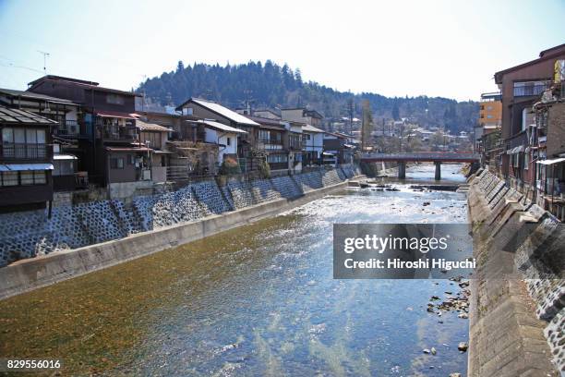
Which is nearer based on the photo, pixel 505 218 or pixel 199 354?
pixel 199 354

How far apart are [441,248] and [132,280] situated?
16.8m

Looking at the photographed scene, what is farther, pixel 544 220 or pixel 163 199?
pixel 163 199

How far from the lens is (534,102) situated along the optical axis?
2794 centimetres

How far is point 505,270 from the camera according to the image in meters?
13.5

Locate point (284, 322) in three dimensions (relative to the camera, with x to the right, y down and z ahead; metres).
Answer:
(0.08, 4.64, 14.10)

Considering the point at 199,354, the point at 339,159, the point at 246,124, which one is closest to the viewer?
the point at 199,354

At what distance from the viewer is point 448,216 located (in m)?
33.6

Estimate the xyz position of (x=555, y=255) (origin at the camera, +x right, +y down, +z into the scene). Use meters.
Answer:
(8.18, 2.01, 12.15)

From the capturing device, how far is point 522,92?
31719 millimetres

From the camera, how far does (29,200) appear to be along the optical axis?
57.4ft

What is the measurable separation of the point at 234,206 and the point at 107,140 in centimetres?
1150

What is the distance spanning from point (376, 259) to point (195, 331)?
11.9 meters

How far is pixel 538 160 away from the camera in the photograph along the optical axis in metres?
19.4

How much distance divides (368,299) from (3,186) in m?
15.5

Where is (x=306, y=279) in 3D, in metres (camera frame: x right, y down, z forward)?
(1.11, 4.14, 18.45)

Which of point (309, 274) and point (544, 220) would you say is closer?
point (544, 220)

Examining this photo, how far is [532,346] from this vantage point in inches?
333

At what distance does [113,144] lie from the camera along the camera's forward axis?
76.8ft

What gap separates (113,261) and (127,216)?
3422 mm

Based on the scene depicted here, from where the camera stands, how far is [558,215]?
14.9 meters

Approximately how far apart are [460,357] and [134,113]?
22.5 metres

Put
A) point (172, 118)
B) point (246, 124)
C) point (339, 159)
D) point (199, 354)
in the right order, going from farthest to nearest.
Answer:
1. point (339, 159)
2. point (246, 124)
3. point (172, 118)
4. point (199, 354)
